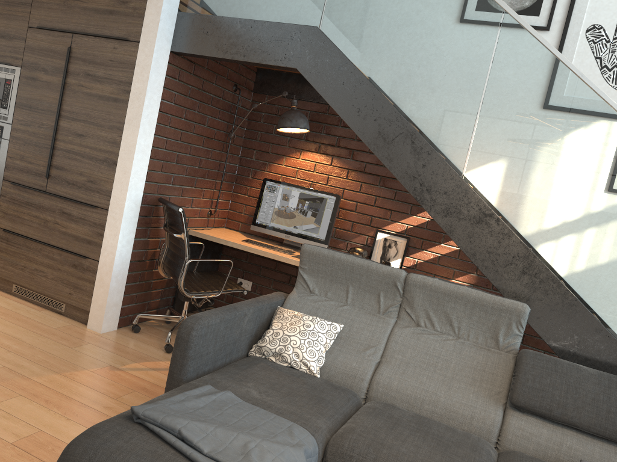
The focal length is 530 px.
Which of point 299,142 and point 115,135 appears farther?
point 299,142

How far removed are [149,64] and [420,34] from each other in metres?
1.76

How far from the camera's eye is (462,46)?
2974 mm

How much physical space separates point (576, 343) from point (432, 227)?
5.34 ft

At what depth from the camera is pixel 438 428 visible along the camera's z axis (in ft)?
7.80

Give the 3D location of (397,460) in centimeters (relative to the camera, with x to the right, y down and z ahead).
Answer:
(33, 86, 200)

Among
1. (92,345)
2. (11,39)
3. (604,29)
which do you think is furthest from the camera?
(11,39)

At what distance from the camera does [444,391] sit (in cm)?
262

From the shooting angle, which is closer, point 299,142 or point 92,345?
point 92,345

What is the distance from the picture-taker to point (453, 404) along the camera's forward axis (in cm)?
256

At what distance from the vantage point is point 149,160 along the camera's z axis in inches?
147

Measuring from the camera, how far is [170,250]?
395 cm

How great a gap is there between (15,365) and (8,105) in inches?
82.5

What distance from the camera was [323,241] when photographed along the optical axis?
4.33 m

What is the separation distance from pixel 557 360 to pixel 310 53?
7.23 ft

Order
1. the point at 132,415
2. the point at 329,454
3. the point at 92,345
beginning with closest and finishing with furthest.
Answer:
1. the point at 132,415
2. the point at 329,454
3. the point at 92,345

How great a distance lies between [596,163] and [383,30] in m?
1.39

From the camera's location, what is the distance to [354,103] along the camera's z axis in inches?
125

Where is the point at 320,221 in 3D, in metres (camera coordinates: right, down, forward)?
(0.10, -0.08, 4.36)

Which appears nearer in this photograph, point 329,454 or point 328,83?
point 329,454

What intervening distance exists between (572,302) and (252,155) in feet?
9.68

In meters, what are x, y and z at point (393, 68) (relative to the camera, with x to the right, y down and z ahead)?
(0.49, -0.95, 3.12)

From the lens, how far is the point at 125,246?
3.72 m
